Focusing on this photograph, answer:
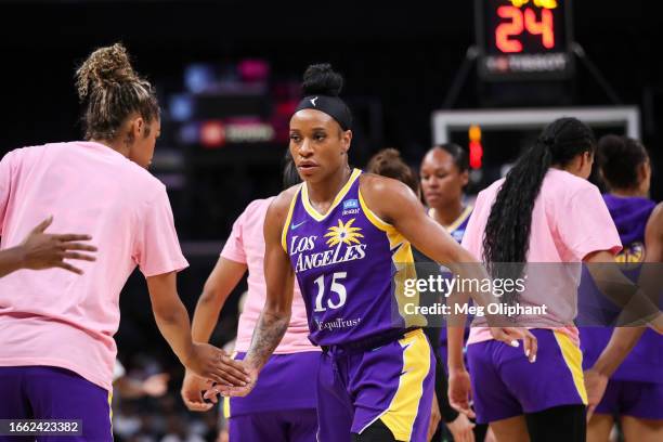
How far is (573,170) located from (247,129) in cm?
1808

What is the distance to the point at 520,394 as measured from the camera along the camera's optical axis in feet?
32.7

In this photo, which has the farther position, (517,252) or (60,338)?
(517,252)

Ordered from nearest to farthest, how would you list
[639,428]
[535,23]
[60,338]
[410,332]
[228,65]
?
[60,338] → [410,332] → [639,428] → [535,23] → [228,65]

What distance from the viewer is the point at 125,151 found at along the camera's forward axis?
8.55 meters

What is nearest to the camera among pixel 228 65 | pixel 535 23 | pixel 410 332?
pixel 410 332

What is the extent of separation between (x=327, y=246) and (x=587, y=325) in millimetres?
2228

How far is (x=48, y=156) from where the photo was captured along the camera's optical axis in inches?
315

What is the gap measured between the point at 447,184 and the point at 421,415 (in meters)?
5.47

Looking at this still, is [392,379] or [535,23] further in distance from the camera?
[535,23]

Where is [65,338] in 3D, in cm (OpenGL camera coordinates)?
(-93, -41, -762)

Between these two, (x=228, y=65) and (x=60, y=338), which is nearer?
(x=60, y=338)

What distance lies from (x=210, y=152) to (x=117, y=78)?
65.8 ft

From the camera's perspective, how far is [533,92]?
2041cm

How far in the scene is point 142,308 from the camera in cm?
3231

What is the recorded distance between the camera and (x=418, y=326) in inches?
355

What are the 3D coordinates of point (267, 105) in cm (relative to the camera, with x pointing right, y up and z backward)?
(-85, 152, -2872)

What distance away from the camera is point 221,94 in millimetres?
28406

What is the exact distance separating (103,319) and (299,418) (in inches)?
96.0

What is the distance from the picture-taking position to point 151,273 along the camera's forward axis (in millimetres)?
8297

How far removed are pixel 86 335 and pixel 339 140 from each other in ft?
6.46

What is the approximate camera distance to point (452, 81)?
35.6 m

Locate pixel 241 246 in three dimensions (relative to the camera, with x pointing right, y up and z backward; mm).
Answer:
(-468, -132, -11281)
